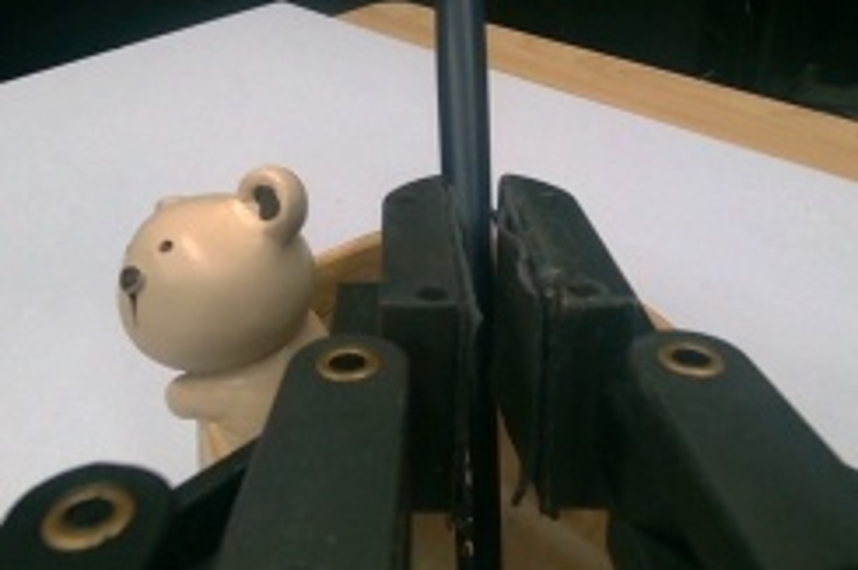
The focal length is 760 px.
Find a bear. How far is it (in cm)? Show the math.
Position in the image: (218, 316)
Edge pixels: (138, 347), (311, 289)
Apparent span = √((311 − 138)² + (347 − 289)²) = 182 px
Physical span ≈ 2.4 cm
Distance = focal length × physical span ÷ apparent span = 760 × 2.4 ÷ 182 = 10.0 cm
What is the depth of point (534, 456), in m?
0.08
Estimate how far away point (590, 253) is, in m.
0.08
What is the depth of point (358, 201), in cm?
29.9
